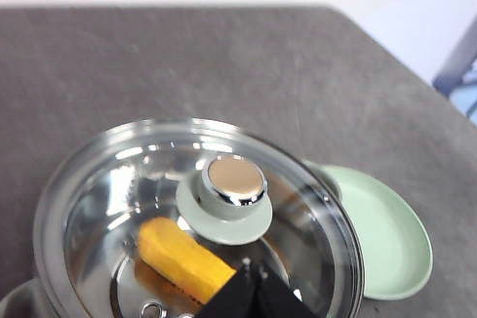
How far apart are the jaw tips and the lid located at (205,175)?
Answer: 16.3 cm away.
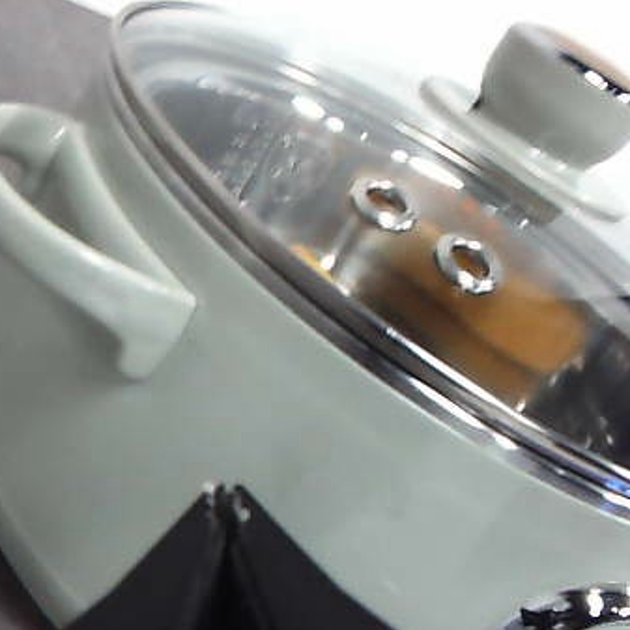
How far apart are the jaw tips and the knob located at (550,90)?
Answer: 16.1 cm away.
